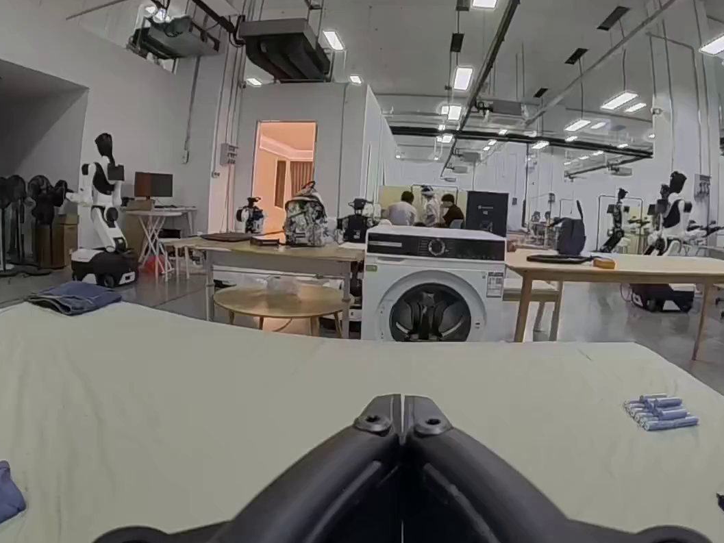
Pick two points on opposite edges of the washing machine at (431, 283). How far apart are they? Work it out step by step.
Real size ≈ 58.8 cm
Opposite edges: (363, 281), (503, 287)
Apparent size = sqrt((503 - 363)^2 + (287 - 281)^2) = 140 px
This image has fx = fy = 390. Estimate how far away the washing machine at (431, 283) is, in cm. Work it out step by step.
Distance from the camera = focal length * real size / apparent size = 390 * 58.8 / 140 = 163.8 cm
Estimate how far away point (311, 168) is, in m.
6.65
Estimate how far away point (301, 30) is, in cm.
502.9
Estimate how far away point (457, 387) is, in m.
0.81
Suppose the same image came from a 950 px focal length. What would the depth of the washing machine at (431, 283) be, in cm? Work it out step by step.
Distance from the camera = focal length * real size / apparent size = 950 * 58.8 / 140 = 399.0 cm
